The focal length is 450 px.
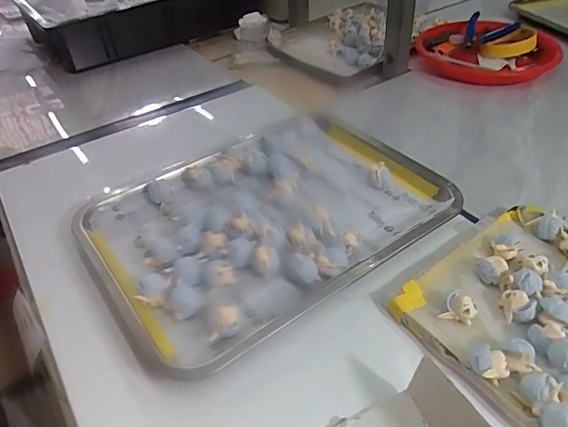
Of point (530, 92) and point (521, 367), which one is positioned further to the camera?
point (530, 92)

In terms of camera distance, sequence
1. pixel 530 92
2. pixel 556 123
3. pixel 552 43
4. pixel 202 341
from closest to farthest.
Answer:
pixel 202 341
pixel 556 123
pixel 530 92
pixel 552 43

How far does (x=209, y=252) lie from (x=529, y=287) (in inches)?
11.05

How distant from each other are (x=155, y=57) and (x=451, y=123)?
0.568 meters

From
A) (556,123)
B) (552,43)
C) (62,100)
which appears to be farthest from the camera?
(62,100)

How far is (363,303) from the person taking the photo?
401 millimetres

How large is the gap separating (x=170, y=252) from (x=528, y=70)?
25.67 inches

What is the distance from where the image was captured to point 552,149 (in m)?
0.579

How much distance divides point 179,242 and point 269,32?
63.8cm

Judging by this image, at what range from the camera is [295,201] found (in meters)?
0.498

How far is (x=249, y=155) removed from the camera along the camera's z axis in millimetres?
534

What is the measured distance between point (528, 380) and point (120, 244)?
1.261 ft

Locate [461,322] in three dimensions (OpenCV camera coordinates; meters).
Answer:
(0.146, 0.090, 0.371)

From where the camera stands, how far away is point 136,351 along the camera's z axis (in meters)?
0.368

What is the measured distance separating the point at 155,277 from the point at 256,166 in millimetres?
193

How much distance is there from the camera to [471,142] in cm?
60.4

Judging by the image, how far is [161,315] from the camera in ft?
1.288

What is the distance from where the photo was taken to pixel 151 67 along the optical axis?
0.893 m

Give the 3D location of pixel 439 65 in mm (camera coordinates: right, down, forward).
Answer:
(265, -250, 764)

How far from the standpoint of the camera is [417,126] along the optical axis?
0.645 meters

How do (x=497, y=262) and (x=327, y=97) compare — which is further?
(x=327, y=97)

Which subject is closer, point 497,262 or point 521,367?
point 521,367

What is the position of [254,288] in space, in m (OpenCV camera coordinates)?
(-0.027, 0.068, 0.407)
